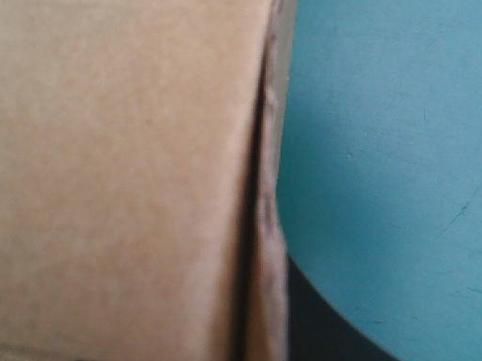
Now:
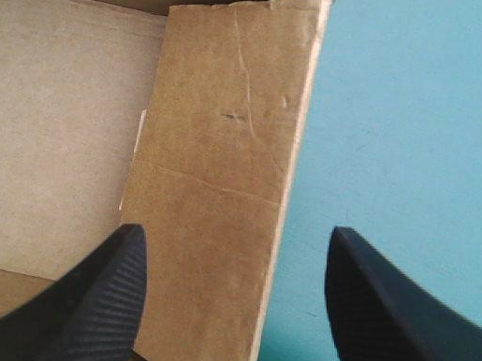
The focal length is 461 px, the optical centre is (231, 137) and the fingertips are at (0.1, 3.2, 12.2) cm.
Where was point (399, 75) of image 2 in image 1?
out of view
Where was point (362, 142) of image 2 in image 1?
[434, 36]
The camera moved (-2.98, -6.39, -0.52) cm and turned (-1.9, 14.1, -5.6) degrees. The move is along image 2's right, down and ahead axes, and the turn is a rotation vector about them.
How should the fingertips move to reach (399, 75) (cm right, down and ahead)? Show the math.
In image 1: out of view, so can't triangulate
Depth ≈ 30.0 cm
Right of the camera = (x - centre x) * depth / focal length = (399 - 231) * 30.0 / 461 = 10.9 cm
Down from the camera = (y - centre y) * depth / focal length = (75 - 137) * 30.0 / 461 = -4.0 cm
Offset = (right, down, depth) - fingertips = (10.9, -4.0, 30.0) - (0.1, 3.2, 12.2) = (10.8, -7.2, 17.8) cm
Would the fingertips close on that exact spot? no
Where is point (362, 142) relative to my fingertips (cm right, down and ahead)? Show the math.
In image 1: (434, 36)
Lens distortion: small
Corrected for the turn = (434, 36) rotated by (1.9, -14.1, 5.6) degrees = (319, 42)
Shift in y = 42 - 142 = -100 px
Pixels from centre = 42 - 137 = -95 px
Depth = (focal length * move down - pixels from centre * move ahead) / shift = (461 * (-6.39) - (-95) * (-0.52)) / (-100) = (-2945.79 - 49.4) / (-100) = -2995.19 / (-100) = 30.0 cm
Right of the camera = (x - centre x) * depth / focal length = (362 - 231) * 30.0 / 461 = 8.5 cm
Down from the camera = (y - centre y) * depth / focal length = (142 - 137) * 30.0 / 461 = 0.3 cm
Offset = (right, down, depth) - fingertips = (8.5, 0.3, 30.0) - (0.1, 3.2, 12.2) = (8.4, -2.9, 17.8) cm
Would the fingertips close on that exact spot? no
